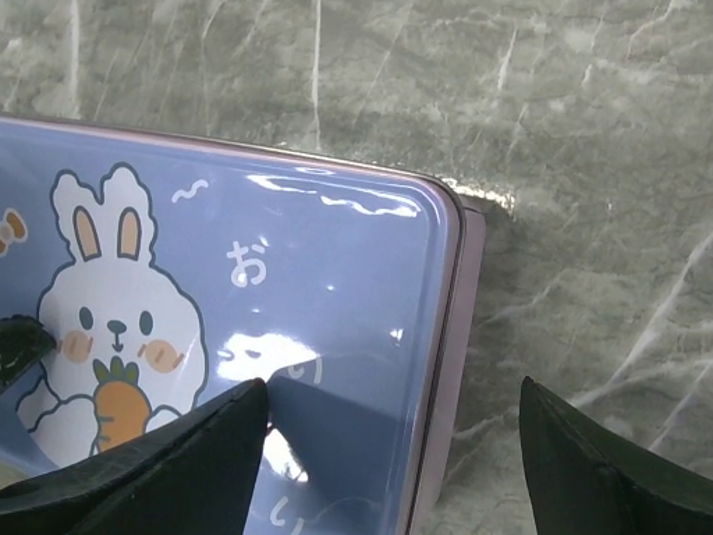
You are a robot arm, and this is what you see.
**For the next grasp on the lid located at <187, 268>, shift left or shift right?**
Left.

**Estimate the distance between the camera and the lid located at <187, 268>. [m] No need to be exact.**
About 0.15 m.

